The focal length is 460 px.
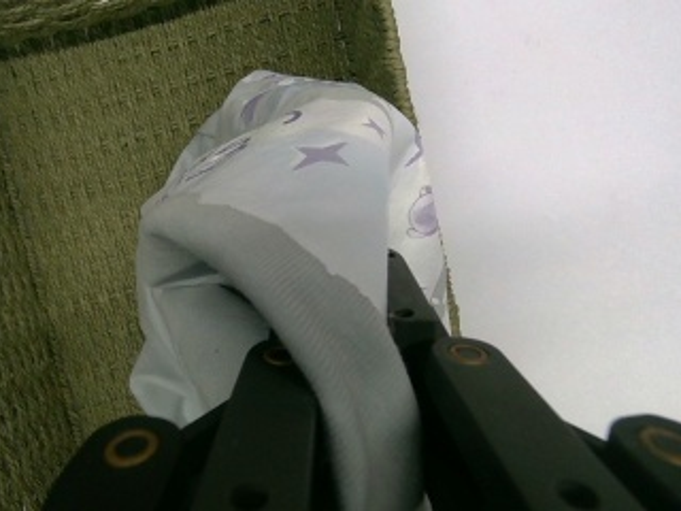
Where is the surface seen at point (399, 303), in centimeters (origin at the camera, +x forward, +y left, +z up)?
(9.3, -1.1, -0.9)

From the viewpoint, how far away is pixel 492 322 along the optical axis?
0.336 meters

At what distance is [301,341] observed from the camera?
7.3cm

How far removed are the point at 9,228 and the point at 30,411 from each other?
120 mm

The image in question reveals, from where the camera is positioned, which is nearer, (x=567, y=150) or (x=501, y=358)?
(x=501, y=358)

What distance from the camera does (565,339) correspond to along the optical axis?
13.39 inches

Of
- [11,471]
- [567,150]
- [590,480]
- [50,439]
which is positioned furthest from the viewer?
[567,150]

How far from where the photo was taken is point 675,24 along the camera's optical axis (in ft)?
1.088

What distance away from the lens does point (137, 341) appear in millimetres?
311

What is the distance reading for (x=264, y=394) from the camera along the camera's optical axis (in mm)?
67

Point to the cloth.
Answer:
(294, 201)

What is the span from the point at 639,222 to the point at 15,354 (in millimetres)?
421

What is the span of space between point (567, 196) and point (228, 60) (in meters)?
0.249

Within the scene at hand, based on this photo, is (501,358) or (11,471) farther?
(11,471)

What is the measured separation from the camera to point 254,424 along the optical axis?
2.38 inches

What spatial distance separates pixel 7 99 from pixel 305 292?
33.0 centimetres

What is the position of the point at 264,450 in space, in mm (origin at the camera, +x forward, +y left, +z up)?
(56, 9, -24)

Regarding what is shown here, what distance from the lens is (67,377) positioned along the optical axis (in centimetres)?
30.9
